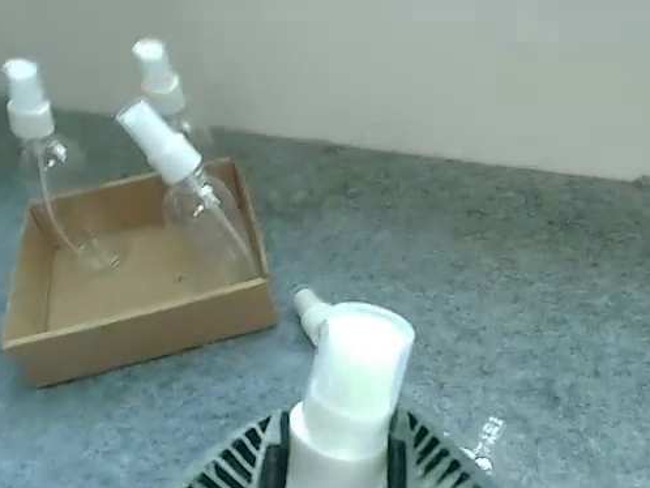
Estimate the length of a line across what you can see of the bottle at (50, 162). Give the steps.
True span ≈ 14.5 cm
Endpoints: (4, 66), (101, 269)
Apparent span = √((101 − 4)² + (269 − 66)²) = 225 px
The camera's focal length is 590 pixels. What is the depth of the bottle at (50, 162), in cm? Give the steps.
Distance = focal length × true span / apparent span = 590 × 14.5 / 225 = 38.0 cm
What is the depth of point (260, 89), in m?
0.52
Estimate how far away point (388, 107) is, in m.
0.48
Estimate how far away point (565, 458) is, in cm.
29.6
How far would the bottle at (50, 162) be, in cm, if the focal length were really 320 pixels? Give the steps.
Distance = focal length × true span / apparent span = 320 × 14.5 / 225 = 20.6 cm
